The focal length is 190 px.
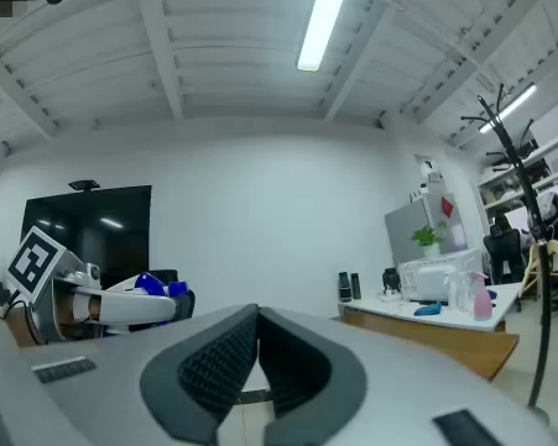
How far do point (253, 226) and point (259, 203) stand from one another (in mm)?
208

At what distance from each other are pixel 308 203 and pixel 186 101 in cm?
161.9

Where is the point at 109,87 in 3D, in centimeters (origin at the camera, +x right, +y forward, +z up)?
(-156.9, 107.5, 129.6)

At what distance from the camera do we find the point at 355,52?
1.187 metres

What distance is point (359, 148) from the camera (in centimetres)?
192.1

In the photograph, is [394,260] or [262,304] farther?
[394,260]

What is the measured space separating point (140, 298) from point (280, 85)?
80.79 inches

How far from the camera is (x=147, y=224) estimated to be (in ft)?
3.101

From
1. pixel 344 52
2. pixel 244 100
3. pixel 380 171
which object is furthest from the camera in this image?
pixel 380 171

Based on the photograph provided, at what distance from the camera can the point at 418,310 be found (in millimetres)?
803

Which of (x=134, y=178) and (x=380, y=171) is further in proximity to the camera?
(x=380, y=171)

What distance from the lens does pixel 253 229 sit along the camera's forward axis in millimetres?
1469

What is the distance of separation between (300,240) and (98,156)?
2.155 m

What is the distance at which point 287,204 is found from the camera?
1.582 m

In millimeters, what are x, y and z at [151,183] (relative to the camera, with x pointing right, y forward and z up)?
(-1099, 1371, 341)

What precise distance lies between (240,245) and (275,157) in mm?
868

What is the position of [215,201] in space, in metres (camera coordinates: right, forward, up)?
(-0.514, 1.455, 0.171)

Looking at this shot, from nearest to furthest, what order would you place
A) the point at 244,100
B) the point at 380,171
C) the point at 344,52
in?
1. the point at 344,52
2. the point at 244,100
3. the point at 380,171

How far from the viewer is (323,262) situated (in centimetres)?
152.8

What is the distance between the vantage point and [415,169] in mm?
1810

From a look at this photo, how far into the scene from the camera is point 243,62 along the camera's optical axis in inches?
50.59

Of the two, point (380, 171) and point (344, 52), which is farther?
point (380, 171)

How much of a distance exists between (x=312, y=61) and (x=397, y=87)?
1.343 metres
